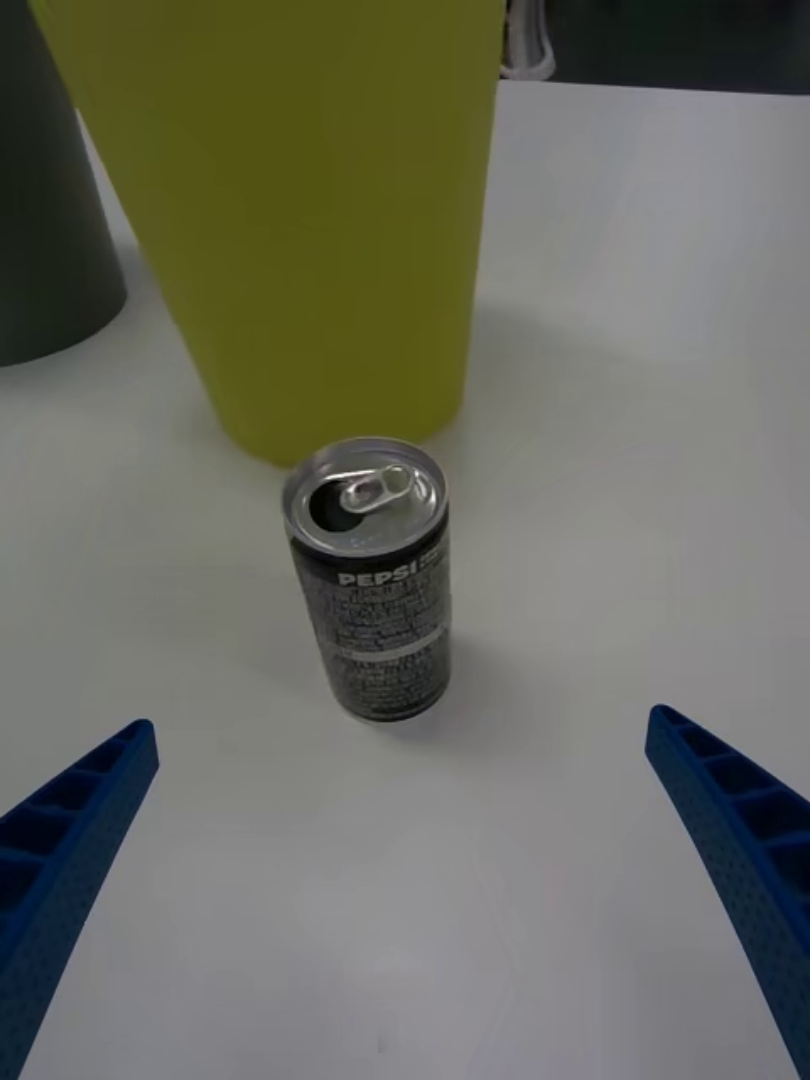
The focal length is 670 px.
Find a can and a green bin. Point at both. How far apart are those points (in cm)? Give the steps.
Can: at (375, 591), depth ≈ 20.2 cm
Green bin: at (304, 220), depth ≈ 26.1 cm
Difference across the image ≈ 14.6 cm
Depth difference = 26.1 − 20.2 = 5.9 cm
Distance = √(difference across the image² + depth difference²) = √(14.6² + 5.9²) = 15.7 cm
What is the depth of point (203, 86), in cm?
22.1
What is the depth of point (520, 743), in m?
0.26
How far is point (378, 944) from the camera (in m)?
0.21
